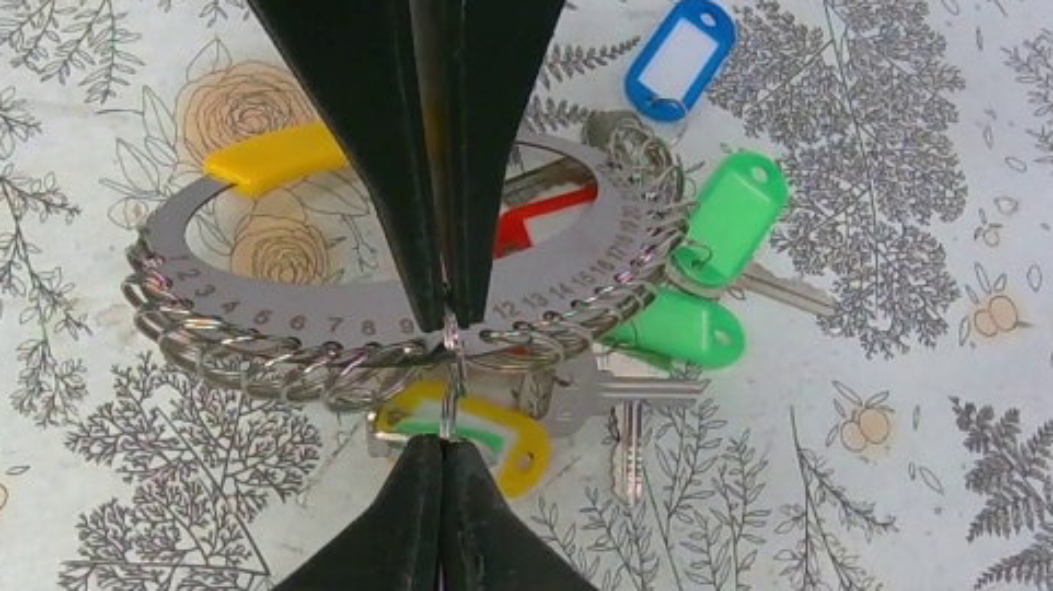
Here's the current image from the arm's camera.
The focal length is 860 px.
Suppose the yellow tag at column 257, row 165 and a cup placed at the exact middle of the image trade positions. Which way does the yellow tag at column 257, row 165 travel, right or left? right
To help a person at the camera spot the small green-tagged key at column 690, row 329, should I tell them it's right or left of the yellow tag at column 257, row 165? right
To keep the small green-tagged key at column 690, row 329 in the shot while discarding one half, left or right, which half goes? left
